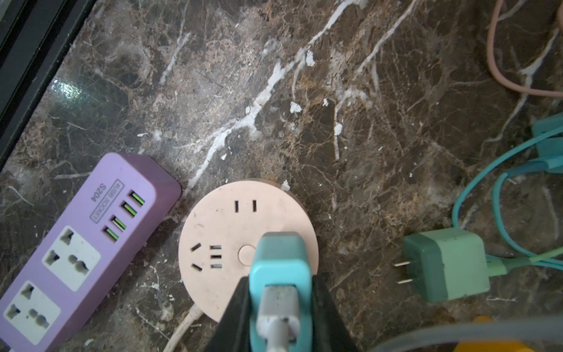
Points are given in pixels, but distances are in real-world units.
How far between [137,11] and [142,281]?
0.716 feet

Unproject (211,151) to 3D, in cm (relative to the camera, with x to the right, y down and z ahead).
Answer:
(-5.9, -1.8, 16.7)

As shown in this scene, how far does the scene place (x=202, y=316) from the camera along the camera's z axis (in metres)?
0.171

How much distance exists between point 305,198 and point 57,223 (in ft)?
0.604

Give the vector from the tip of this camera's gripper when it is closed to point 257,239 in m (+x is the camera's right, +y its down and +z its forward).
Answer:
(-0.016, -0.007, 0.045)

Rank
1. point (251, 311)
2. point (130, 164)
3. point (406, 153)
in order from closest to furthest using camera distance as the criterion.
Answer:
1. point (251, 311)
2. point (130, 164)
3. point (406, 153)

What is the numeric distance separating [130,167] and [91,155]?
2.71 inches

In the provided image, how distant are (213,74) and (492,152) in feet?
0.782

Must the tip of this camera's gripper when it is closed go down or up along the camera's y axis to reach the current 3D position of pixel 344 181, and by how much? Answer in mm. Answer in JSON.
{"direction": "up", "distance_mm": 45}

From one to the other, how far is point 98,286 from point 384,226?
0.228 meters

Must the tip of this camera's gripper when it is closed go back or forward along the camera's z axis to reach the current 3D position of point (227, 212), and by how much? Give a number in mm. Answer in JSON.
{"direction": "forward", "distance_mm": 44}

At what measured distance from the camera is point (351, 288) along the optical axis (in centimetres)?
16.7

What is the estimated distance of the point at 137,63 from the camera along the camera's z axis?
16.8 centimetres

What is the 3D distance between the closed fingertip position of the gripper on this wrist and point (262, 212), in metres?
0.052

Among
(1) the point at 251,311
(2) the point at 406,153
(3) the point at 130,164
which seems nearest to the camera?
(1) the point at 251,311

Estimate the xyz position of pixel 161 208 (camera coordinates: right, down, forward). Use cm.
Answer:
(-9.4, 2.5, 15.4)

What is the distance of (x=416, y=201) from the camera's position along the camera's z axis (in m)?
0.164

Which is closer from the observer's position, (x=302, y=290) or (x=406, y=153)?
(x=302, y=290)

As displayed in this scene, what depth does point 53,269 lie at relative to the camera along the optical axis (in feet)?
0.466

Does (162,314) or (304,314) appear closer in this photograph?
(304,314)

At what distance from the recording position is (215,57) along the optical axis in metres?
0.165

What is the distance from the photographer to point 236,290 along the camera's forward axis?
7.8 centimetres

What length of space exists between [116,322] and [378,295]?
23.0 centimetres

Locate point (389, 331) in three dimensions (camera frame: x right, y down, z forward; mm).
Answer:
(92, 125, 167)

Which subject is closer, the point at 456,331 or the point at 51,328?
the point at 51,328

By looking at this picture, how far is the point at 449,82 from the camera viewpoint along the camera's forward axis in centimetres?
16.0

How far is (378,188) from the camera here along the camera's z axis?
164 mm
